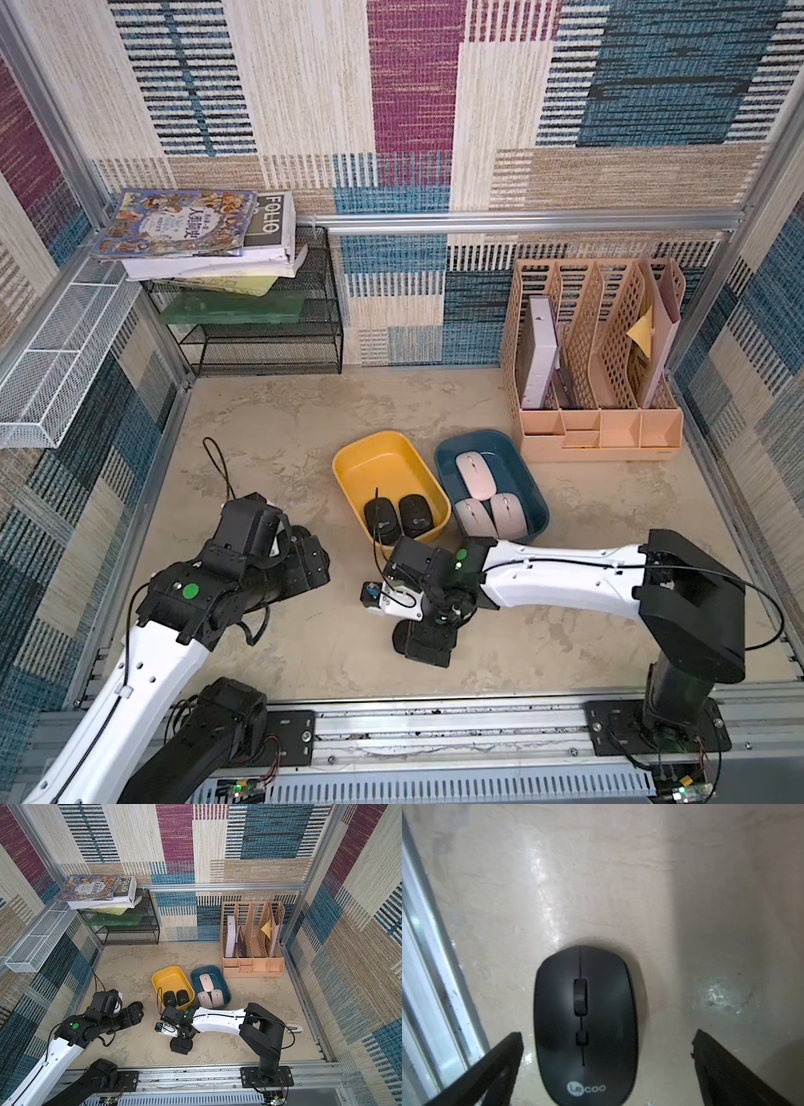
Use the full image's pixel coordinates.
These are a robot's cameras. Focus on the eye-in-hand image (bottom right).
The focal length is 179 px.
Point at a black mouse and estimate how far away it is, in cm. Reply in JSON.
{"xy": [585, 1022], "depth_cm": 9.5}
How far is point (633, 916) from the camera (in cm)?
10.6
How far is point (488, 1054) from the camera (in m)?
0.078
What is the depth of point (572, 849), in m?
0.100
